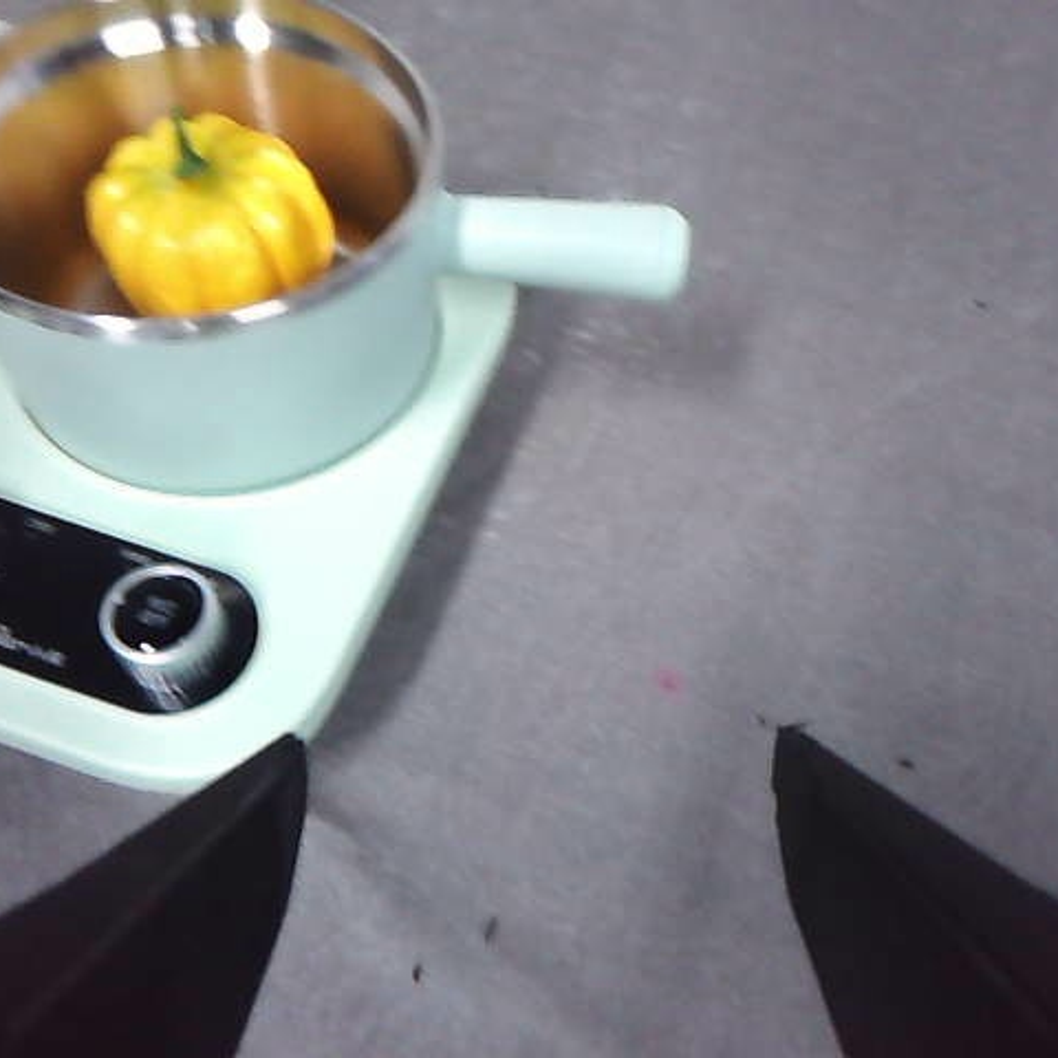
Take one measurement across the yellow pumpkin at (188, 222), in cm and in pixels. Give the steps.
Real size ≈ 7.6 cm
Edges: (107, 264), (304, 165)
Size in the image = sqrt((304 - 107)^2 + (264 - 165)^2) = 220 px
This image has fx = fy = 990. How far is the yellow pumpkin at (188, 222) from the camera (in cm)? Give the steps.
Distance from the camera = focal length * real size / size in the image = 990 * 7.6 / 220 = 34.2 cm
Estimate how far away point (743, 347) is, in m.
0.46
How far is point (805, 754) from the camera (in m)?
0.11
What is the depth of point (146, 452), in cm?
31.7
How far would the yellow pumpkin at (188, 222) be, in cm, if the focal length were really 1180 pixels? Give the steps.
Distance from the camera = focal length * real size / size in the image = 1180 * 7.6 / 220 = 40.8 cm
